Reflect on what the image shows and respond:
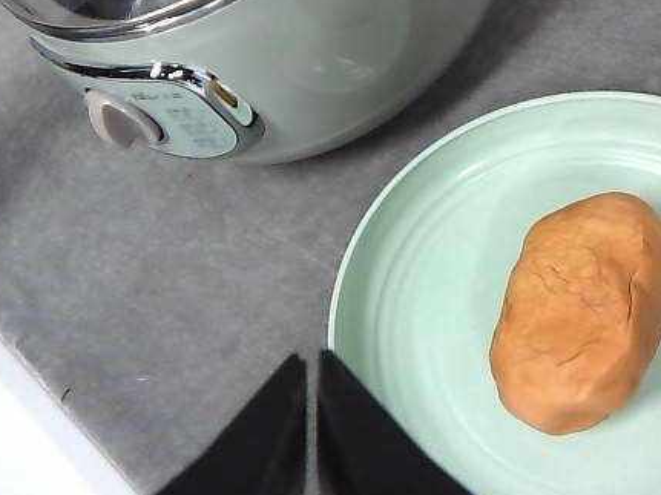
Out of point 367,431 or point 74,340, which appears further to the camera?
point 74,340

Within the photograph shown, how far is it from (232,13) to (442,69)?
0.386 feet

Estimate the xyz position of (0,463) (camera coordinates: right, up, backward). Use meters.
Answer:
(-0.184, -0.120, -0.390)

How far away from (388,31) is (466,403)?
0.525ft

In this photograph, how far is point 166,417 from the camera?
0.359 metres

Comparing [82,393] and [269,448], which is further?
[82,393]

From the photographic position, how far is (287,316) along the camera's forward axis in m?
0.351

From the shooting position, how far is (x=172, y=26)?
26.3 centimetres

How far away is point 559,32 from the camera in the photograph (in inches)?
13.45

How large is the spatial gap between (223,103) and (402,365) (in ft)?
0.457

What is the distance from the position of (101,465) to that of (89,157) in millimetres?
195

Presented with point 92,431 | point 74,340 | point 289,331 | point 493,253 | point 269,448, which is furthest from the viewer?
point 74,340

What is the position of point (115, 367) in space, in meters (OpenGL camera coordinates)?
(-0.118, -0.066, -0.382)

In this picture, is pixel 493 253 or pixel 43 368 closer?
pixel 493 253

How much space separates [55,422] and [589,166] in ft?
1.002

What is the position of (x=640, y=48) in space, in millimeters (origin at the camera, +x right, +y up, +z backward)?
(143, 92, -322)

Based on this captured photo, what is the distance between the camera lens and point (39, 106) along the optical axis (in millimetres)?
487

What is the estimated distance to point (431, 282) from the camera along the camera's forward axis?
1.047 feet

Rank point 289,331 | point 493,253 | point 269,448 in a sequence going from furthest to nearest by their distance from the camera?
1. point 289,331
2. point 493,253
3. point 269,448

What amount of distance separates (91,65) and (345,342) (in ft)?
0.541

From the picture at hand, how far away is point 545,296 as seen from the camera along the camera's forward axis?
0.243 m

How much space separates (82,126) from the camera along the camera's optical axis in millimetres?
461

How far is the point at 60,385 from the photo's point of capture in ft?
1.291
